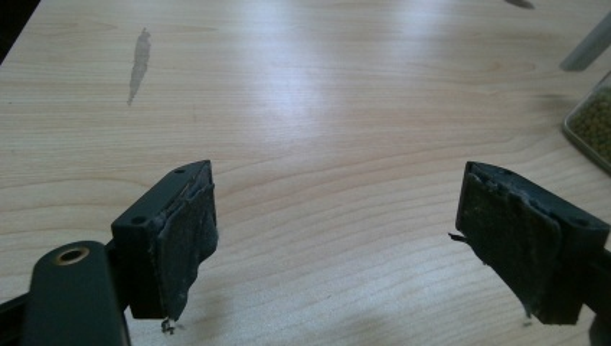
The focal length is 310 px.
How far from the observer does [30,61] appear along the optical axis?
0.631ft

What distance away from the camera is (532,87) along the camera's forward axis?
0.27 metres

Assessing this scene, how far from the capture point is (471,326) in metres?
0.12

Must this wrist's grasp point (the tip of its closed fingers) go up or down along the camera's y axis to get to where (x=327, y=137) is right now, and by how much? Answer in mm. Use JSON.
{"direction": "up", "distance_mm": 27}

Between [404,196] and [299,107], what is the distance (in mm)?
86

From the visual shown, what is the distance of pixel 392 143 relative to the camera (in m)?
0.19

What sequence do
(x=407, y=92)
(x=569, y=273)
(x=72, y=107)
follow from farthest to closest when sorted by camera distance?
(x=407, y=92)
(x=72, y=107)
(x=569, y=273)

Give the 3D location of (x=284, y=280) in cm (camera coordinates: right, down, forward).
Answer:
(-0.8, 4.4, 12.6)

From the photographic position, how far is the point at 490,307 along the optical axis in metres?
0.13

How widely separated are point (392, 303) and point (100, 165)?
0.15 meters

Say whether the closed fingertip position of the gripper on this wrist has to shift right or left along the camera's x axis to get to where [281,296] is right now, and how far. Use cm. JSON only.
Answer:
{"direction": "left", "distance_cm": 1.9}

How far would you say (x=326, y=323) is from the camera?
0.385 ft

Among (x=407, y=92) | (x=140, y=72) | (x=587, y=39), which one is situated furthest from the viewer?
(x=587, y=39)

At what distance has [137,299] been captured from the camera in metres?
0.07

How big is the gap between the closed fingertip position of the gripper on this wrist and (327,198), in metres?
0.04

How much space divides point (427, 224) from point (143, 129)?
157mm

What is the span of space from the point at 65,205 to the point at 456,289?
0.17 meters

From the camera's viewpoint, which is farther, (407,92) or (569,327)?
(407,92)

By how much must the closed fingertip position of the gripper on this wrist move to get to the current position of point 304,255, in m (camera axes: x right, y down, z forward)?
(-0.010, 0.029, 0.022)

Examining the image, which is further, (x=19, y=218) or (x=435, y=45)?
(x=435, y=45)

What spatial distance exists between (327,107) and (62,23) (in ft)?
0.67

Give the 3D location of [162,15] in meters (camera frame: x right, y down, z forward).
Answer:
(-0.117, -0.129, 0.255)

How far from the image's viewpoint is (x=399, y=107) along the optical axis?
219 millimetres

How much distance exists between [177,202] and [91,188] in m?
0.09

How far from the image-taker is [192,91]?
0.644 feet

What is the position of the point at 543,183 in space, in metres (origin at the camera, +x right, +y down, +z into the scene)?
(0.145, 0.007, 0.187)

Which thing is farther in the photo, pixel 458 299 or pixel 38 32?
pixel 38 32
